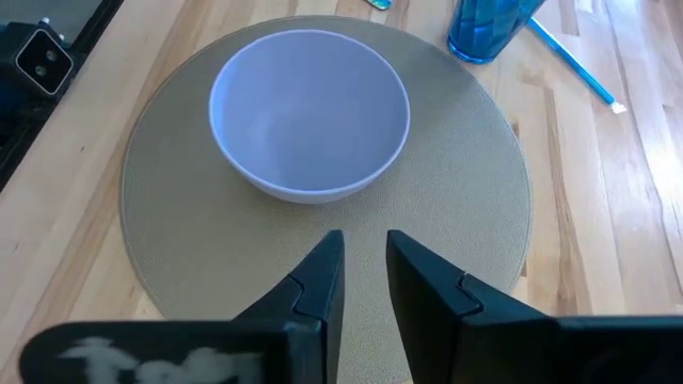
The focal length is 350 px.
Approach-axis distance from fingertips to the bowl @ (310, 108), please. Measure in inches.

about 9.2 in

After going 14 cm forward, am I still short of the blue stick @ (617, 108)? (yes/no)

yes

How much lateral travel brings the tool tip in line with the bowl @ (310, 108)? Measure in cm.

left: 3.9 cm

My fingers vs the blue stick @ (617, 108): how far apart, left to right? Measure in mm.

right: 303 mm

